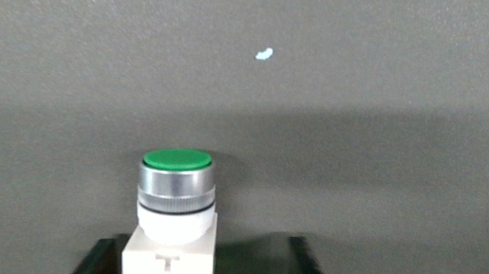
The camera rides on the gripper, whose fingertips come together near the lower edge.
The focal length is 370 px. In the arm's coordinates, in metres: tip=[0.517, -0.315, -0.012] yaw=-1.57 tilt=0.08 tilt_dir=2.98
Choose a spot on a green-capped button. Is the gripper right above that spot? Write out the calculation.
Green-capped button: at (163, 158)
Spot straight below the gripper: (203, 268)
Error right in the image: about -0.011 m
Error up in the image: about 0.057 m
Image right, in the arm's axes = (cos(yaw), sin(yaw)) = (cos(-1.57), sin(-1.57)) = (0.001, -1.000)
Image up, in the arm's axes = (-sin(yaw), cos(yaw)) = (1.000, 0.001)
Move = error right * image right + error up * image up = -0.011 * (0.001, -1.000) + 0.057 * (1.000, 0.001) = (0.057, 0.011) m
New position = tip + move = (0.517, -0.315) + (0.057, 0.011) = (0.574, -0.304) m
Distance to move = sqrt(0.057^2 + 0.011^2) = 0.058 m
Lined up (within 0.02 m)? 0.058 >= 0.02, so no
